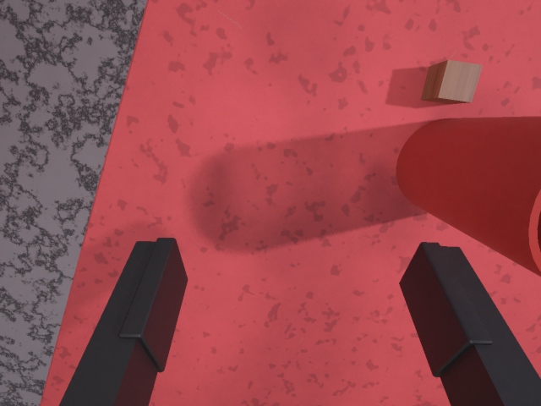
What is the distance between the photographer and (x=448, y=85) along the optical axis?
173 mm

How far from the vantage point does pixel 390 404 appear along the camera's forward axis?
0.265m

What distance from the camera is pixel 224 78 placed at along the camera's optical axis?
0.190 meters

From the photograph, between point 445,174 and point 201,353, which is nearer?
point 445,174

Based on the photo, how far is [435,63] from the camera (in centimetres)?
18.9

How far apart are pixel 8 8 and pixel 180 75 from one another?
129.8 centimetres

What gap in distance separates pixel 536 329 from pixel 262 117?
0.934 ft

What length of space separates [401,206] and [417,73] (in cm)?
9.1

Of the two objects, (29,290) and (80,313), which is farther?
(29,290)

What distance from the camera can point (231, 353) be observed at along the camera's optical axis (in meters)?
0.249

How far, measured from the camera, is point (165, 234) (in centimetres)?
21.9

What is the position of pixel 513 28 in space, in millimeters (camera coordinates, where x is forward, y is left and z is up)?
(184, -153, 110)

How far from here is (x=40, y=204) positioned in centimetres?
118.1

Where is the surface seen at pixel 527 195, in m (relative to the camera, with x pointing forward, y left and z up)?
(0.102, -0.090, 0.003)

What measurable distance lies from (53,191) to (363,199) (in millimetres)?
1338

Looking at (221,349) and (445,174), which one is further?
(221,349)

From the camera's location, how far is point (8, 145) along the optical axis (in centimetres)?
111.8
